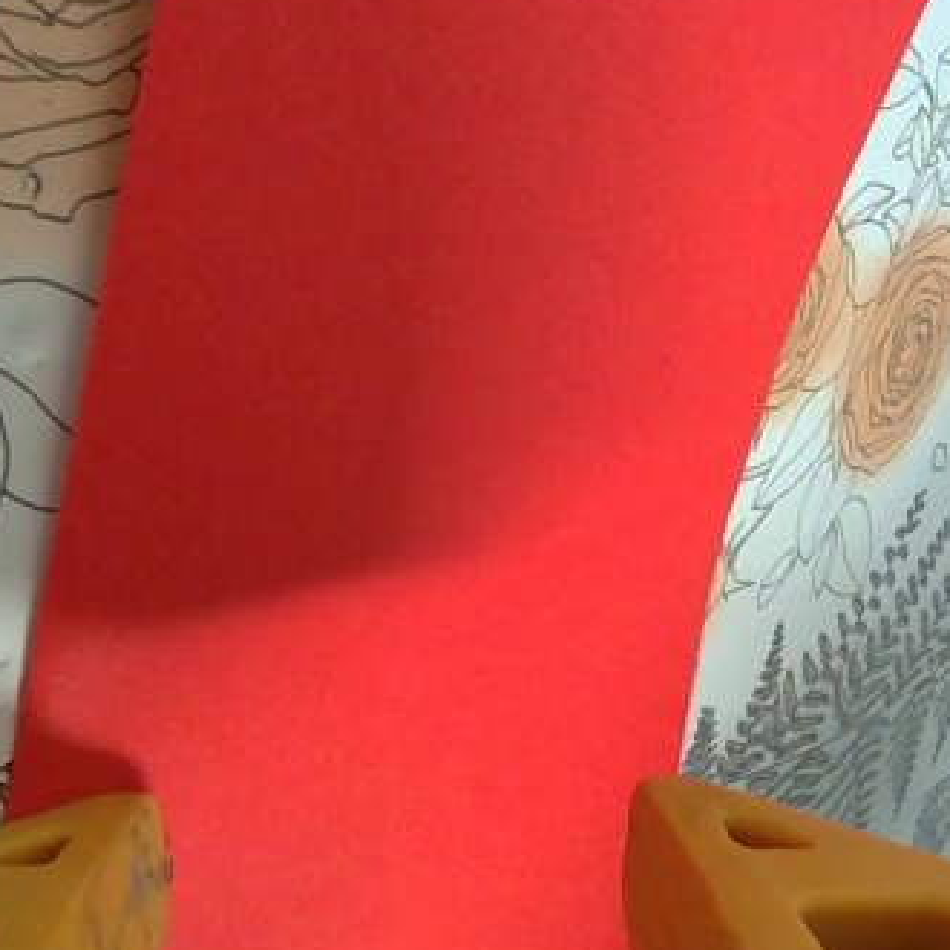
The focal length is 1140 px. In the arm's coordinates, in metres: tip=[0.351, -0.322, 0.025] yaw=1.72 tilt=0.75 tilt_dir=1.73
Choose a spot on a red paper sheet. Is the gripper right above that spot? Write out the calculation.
Red paper sheet: pixel (539, 12)
Where the gripper would land: (295, 761)
Error right in the image ~ 0.026 m
Error up in the image ~ 0.062 m
Image right, in the arm's axes = (cos(yaw), sin(yaw)) = (cos(1.72), sin(1.72)) = (-0.149, 0.989)
Image up, in the arm's axes = (-sin(yaw), cos(yaw)) = (-0.989, -0.149)
Move = error right * image right + error up * image up = 0.026 * (-0.149, 0.989) + 0.062 * (-0.989, -0.149) = (-0.065, 0.016) m
New position = tip + move = (0.351, -0.322) + (-0.065, 0.016) = (0.286, -0.306) m
Length of the move = sqrt((-0.065)**2 + 0.016**2) = 0.067 m
Lined up (within 0.02 m)? 0.067 >= 0.02, so no
